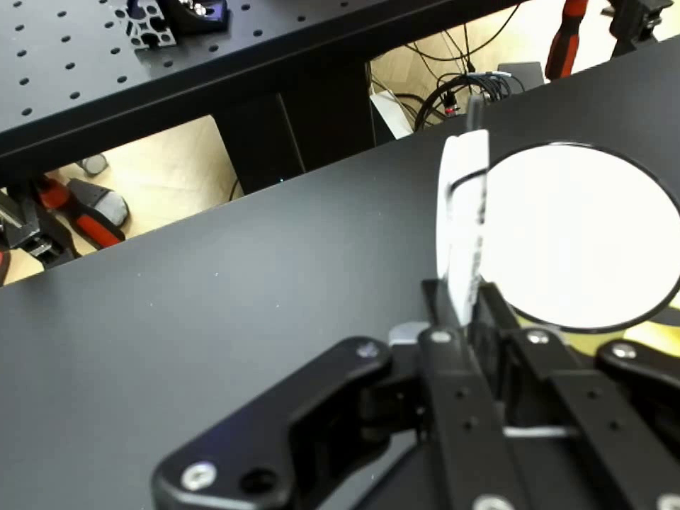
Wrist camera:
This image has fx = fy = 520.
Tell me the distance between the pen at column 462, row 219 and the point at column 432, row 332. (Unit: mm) Close to 45 millimetres.
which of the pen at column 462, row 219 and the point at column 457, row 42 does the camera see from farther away It's the point at column 457, row 42.
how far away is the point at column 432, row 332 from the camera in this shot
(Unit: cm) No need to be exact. Depth: 13 centimetres.
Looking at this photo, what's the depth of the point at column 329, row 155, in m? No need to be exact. I'd say 0.52 metres.
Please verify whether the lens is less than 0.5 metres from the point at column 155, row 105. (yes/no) yes
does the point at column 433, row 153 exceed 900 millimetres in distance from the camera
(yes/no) no
